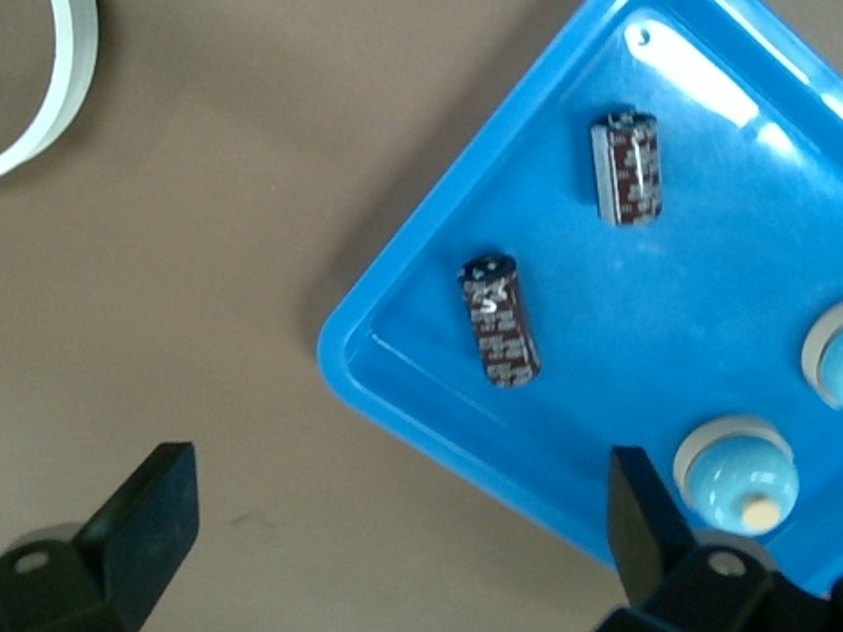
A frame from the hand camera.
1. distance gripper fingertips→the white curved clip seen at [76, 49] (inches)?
About 9.4 in.
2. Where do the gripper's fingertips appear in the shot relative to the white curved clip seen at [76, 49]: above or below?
Below.
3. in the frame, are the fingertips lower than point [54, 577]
No.
